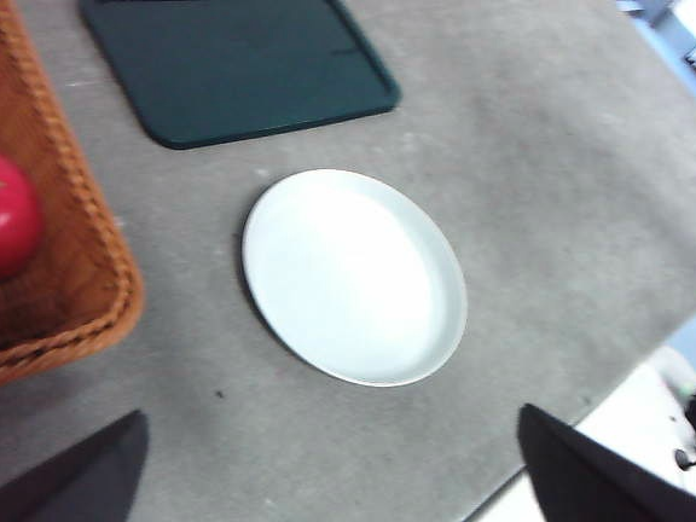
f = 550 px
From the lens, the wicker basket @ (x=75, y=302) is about 0.321 m away.
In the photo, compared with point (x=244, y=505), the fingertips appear higher.
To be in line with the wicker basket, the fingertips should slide 0.152 m to the left.
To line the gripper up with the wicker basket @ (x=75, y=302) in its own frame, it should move 0.152 m to the left and 0.048 m down.
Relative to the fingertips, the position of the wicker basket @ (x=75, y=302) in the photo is higher.
